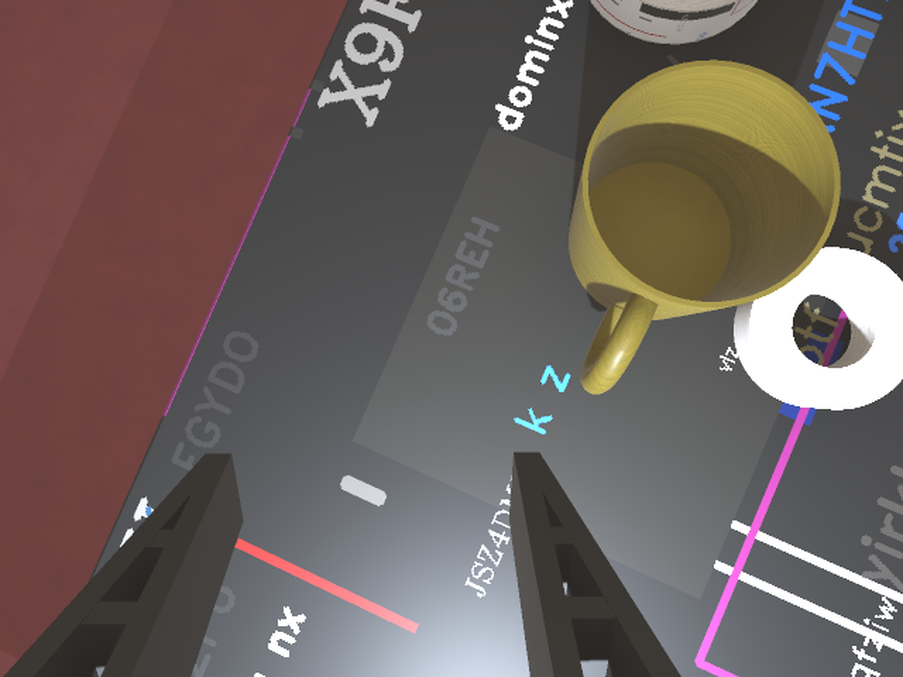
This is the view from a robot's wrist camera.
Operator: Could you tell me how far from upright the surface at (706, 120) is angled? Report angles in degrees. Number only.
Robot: 3
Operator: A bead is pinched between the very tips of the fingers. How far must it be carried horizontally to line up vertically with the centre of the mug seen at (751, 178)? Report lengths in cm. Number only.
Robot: 11.6
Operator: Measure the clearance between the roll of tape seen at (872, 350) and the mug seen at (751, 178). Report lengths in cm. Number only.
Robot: 1.0
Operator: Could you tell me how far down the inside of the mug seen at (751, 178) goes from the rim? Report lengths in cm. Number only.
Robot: 8.3
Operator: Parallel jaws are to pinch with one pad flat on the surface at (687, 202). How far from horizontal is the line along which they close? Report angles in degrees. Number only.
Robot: 90
